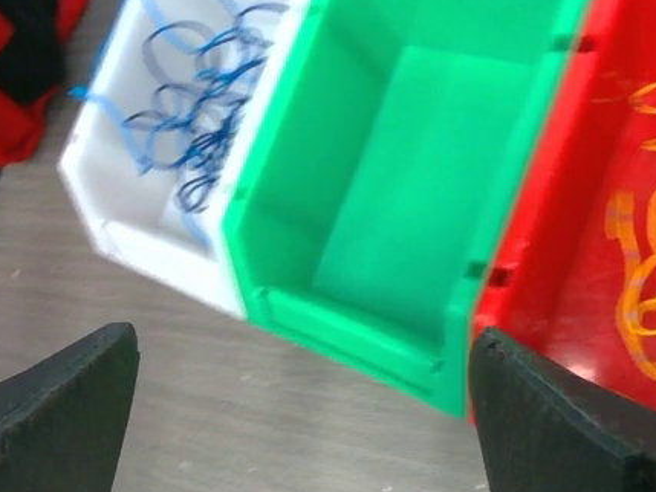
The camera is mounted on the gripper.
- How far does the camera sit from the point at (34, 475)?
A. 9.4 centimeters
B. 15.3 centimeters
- A
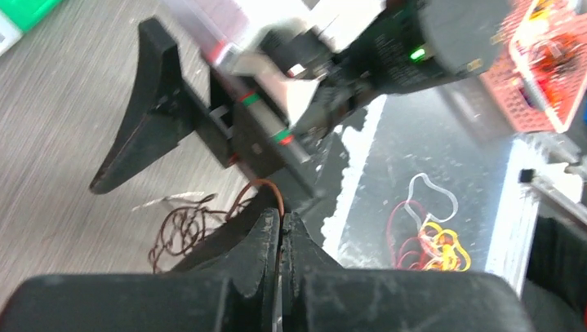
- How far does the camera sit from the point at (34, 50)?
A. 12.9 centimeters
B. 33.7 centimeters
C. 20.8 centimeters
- B
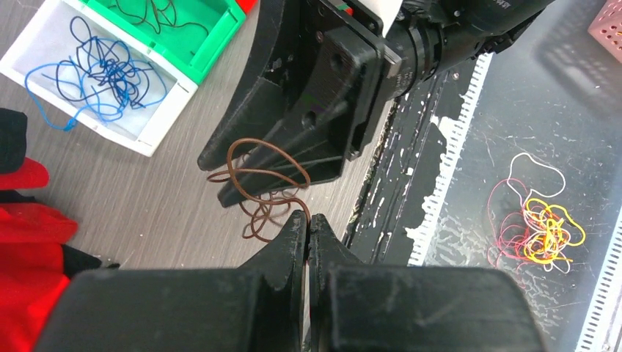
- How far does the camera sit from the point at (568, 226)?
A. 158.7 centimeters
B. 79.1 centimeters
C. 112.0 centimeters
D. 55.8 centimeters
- D
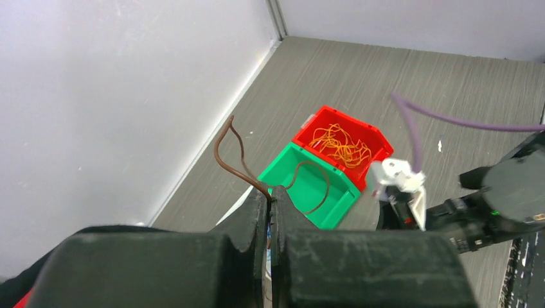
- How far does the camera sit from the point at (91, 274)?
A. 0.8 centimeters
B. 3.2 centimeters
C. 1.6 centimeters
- B
